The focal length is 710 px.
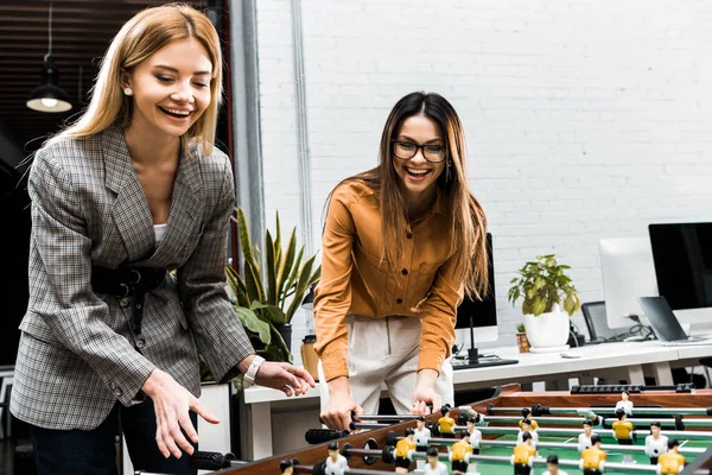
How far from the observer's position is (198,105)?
4.67 ft

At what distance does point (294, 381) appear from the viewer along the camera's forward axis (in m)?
1.52

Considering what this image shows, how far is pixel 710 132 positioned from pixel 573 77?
1124mm

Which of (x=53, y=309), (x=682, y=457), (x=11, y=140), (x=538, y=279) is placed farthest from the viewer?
(x=11, y=140)

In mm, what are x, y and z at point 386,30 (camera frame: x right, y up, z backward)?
(199, 1361, -4699)

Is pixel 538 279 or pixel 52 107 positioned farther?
pixel 52 107

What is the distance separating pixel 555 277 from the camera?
333 centimetres

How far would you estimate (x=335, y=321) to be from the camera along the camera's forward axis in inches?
73.7

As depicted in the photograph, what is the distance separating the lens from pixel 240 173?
470 cm

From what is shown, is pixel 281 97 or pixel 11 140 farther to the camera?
pixel 11 140

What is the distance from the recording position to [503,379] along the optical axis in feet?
9.55

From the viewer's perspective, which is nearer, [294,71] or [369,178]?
[369,178]

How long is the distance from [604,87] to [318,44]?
2.09m

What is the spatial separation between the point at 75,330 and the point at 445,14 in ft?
13.5

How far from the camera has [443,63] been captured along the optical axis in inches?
190

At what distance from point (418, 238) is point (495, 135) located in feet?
9.93

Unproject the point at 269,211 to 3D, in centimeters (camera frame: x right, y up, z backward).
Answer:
(-52, 16, -435)

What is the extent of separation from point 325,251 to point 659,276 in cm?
225

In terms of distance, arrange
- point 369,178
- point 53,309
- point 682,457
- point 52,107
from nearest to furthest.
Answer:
1. point 682,457
2. point 53,309
3. point 369,178
4. point 52,107

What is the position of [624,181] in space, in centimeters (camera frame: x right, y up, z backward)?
(190, 40, -504)

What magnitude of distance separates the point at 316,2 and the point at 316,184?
118cm

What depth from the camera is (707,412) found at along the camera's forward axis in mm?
1417

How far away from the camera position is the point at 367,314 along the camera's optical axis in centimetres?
205
